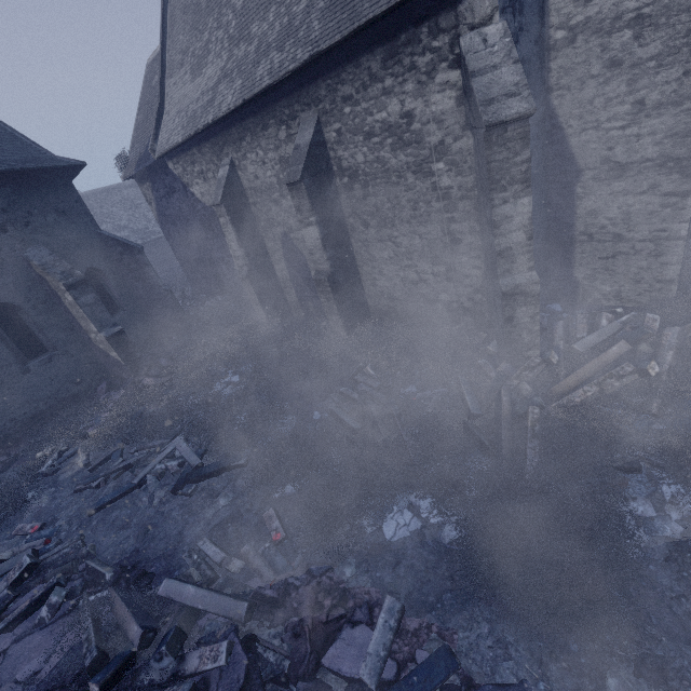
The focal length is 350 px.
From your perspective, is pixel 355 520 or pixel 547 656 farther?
pixel 355 520

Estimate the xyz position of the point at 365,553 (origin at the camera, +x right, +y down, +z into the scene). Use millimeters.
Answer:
(291, 3024, 5027)

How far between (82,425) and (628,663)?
12.9 m

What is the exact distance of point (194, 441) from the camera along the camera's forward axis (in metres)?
8.34

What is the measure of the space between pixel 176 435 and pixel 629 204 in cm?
1172

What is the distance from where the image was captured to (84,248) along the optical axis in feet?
40.5

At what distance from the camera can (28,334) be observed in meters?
10.8

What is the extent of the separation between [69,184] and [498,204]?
14.4 metres

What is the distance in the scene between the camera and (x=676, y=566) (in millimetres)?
3879

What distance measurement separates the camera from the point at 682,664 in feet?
10.7

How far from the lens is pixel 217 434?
8258 millimetres

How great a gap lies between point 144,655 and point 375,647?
3.02m

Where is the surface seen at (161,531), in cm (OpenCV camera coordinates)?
(-343, 347, 643)

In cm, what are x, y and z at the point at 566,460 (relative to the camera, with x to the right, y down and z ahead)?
(322, 168, 504)

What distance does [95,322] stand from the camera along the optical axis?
432 inches

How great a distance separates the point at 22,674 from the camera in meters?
4.66

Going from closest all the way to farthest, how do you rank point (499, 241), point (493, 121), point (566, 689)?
point (566, 689)
point (493, 121)
point (499, 241)

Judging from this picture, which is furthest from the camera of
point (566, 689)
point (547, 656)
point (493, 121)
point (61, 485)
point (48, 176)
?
point (48, 176)

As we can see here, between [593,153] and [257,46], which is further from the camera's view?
[257,46]

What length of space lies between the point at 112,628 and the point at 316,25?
11070mm

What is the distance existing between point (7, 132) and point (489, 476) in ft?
55.5

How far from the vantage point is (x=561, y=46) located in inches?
266

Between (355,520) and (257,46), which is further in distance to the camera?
(257,46)
